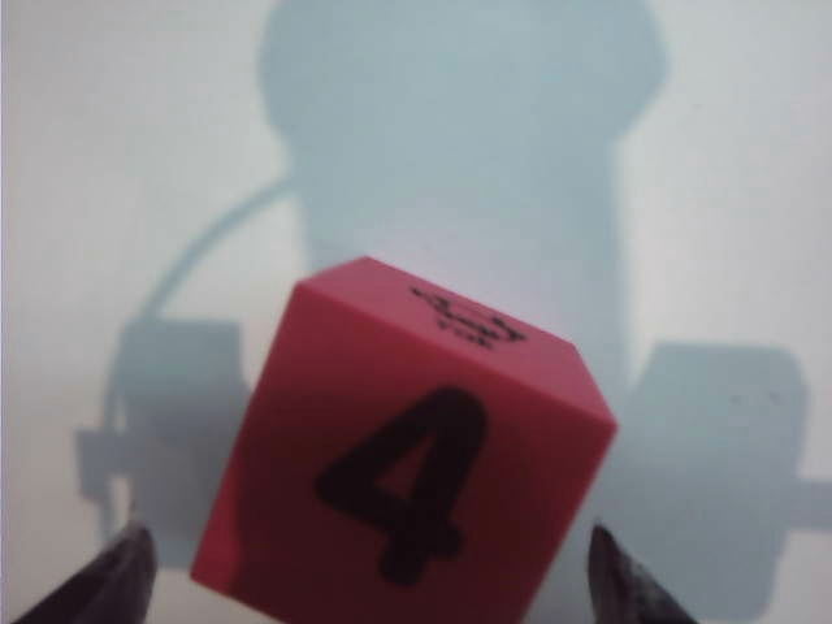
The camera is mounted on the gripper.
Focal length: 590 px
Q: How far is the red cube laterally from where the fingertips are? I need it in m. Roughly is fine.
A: 0.01 m to the right
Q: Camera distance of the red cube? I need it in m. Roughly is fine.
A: 0.09 m
